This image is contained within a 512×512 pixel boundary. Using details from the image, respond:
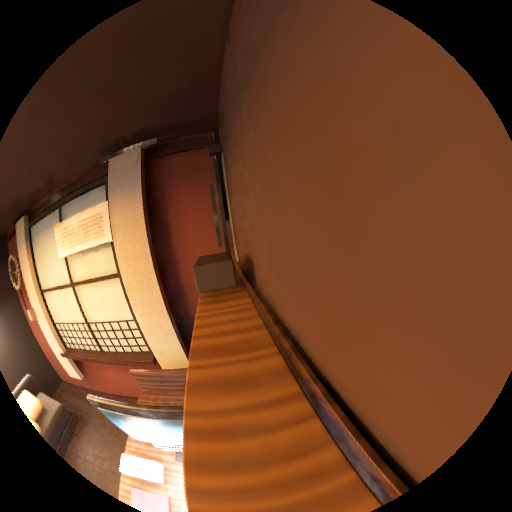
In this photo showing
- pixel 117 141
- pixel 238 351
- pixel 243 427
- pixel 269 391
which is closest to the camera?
pixel 243 427

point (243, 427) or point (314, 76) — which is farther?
point (243, 427)

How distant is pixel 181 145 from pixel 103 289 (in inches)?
51.85

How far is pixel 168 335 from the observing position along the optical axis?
1043 millimetres

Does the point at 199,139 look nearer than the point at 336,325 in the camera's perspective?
No

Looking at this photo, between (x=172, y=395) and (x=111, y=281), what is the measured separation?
995 mm

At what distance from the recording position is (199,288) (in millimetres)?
450

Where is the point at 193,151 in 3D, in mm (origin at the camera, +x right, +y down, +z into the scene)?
(-473, -791, 1049)

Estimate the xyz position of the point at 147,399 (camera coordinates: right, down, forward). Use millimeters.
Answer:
(-802, 1060, 736)

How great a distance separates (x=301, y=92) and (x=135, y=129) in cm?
123.0

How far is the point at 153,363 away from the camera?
1.035m

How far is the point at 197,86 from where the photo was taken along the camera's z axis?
516 mm

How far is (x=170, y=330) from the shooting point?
104.1 cm

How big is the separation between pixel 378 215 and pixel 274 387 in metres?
0.225

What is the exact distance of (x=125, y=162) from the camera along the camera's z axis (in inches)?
30.65

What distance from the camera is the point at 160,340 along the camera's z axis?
40.67 inches

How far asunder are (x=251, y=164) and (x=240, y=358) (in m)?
0.374

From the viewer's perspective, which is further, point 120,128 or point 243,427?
point 120,128

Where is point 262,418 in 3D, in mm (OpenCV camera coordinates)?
(7, 186, 129)

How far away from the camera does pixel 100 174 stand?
0.846 meters

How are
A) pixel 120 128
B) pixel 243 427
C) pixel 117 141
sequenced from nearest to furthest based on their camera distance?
pixel 243 427, pixel 120 128, pixel 117 141

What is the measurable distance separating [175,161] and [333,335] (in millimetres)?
1369

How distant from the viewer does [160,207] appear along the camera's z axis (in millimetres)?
1068
